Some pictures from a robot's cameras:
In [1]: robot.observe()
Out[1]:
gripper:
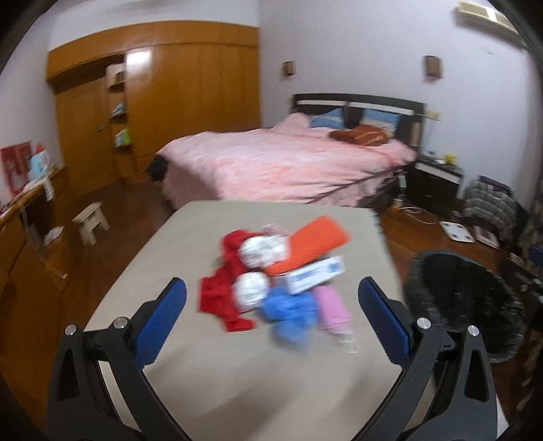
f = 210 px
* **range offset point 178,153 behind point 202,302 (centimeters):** 104.3
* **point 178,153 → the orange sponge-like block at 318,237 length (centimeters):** 135.2
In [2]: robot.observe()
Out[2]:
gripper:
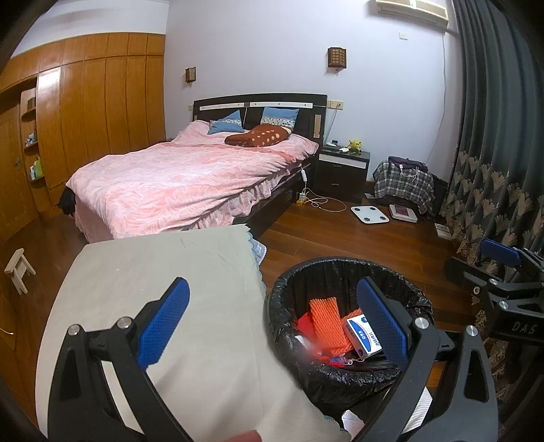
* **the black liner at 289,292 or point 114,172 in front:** black liner at 289,292
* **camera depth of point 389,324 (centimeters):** 7.0
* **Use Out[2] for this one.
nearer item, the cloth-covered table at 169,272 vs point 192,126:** cloth-covered table at 169,272
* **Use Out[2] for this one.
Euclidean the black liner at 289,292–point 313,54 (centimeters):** 242.7
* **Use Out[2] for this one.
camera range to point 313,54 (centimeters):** 172.6
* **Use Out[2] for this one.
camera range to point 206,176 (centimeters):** 99.9
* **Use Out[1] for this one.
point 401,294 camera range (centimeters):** 30.7
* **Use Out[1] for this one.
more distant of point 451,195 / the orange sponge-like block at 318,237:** point 451,195
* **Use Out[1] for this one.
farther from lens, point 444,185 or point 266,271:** point 444,185
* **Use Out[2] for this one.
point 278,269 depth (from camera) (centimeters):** 119.3
